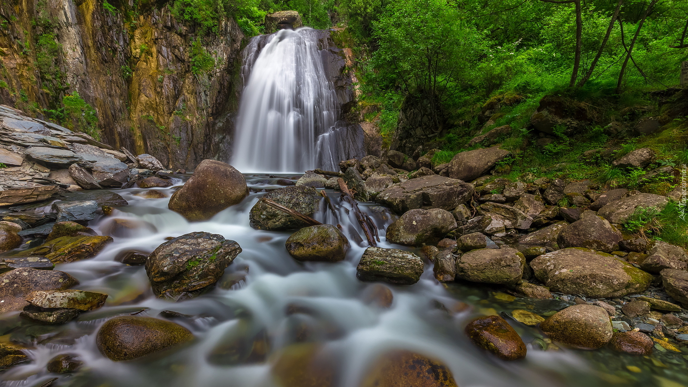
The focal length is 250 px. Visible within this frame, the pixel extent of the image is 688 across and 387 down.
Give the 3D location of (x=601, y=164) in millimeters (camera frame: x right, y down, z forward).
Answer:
(5114, -581, 5051)

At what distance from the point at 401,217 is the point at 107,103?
50.6ft

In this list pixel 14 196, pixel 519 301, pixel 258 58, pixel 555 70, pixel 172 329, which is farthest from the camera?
pixel 258 58

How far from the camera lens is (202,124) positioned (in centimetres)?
1524

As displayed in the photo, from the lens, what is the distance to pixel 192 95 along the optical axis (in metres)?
15.1

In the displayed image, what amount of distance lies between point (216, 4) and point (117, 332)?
1968 cm

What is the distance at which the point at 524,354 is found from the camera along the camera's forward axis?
8.68 feet

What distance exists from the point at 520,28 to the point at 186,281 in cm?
1467

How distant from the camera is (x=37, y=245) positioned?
14.2 ft

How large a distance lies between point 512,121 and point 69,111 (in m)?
17.0

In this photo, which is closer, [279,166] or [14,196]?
[14,196]

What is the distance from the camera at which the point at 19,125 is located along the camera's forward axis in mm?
7770

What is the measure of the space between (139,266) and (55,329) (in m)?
1.46

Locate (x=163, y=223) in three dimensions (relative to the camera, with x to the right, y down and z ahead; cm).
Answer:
(-393, 64, 552)

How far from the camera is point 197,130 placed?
15047mm

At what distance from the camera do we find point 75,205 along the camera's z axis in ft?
17.0

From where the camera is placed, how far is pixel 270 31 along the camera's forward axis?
2266 centimetres

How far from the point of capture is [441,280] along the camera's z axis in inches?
159

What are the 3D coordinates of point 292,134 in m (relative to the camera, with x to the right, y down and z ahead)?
(-2.91, -3.34, 14.49)

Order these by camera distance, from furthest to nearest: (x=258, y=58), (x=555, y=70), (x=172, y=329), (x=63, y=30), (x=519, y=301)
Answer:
(x=258, y=58), (x=63, y=30), (x=555, y=70), (x=519, y=301), (x=172, y=329)

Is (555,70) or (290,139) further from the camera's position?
(290,139)

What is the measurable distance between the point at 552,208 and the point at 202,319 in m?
6.15

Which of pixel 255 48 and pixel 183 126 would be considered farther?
pixel 255 48
